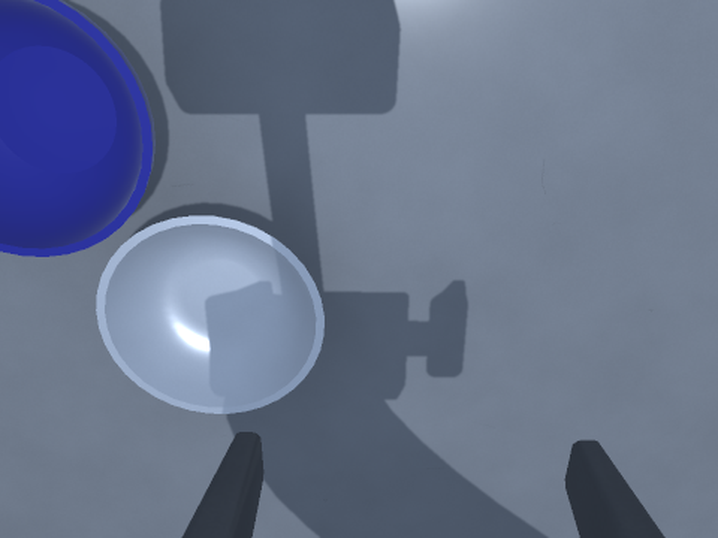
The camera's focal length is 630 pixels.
**depth of the bowl @ 210,314
Give it in cm. Tell me briefly.**
Close to 24.9cm.

**Quick one: depth of the point at 157,250 (cm)? Tell me briefly.**
Depth: 23.0cm.

**Based on this photo, what's the distance between the point at 157,250 and the bowl @ 210,314 (cm)? Tell me briefly.**
~3.4cm

**Give the depth of the point at 284,169 relative to the camera. Give it in cm. Tell me briefly.**
About 22.9cm from the camera.

